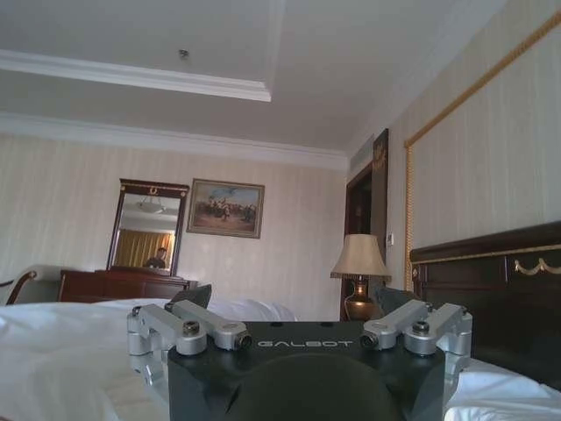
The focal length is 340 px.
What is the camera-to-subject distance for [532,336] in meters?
1.136

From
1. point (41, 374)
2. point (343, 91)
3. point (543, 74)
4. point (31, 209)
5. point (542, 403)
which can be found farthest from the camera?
point (31, 209)

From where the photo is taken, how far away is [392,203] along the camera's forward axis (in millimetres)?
2524

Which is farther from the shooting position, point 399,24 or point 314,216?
point 314,216

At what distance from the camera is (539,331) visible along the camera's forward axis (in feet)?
3.644

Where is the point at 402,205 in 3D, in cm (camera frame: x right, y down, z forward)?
(86.6, -4.4, 234.3)

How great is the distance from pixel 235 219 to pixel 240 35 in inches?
72.77

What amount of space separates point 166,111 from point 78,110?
926 millimetres

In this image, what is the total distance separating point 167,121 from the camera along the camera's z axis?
3.479m

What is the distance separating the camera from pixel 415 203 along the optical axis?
215.8 centimetres

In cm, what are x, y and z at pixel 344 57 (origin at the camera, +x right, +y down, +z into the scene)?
(46.7, -105.3, 232.4)

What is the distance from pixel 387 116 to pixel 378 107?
159 mm

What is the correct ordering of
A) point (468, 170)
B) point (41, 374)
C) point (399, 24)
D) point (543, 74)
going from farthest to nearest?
1. point (399, 24)
2. point (468, 170)
3. point (543, 74)
4. point (41, 374)

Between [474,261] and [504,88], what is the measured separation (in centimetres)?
75.5

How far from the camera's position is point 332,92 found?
9.044 ft

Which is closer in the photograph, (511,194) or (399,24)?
(511,194)

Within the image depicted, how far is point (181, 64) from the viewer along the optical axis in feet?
8.943

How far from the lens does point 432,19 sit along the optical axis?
1935 mm

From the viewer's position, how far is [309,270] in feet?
11.886

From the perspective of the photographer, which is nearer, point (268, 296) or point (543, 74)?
point (543, 74)

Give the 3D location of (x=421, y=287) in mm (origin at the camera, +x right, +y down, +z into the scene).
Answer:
(799, 414, 1883)

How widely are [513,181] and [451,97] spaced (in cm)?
71.9

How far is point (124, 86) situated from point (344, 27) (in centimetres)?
188.2
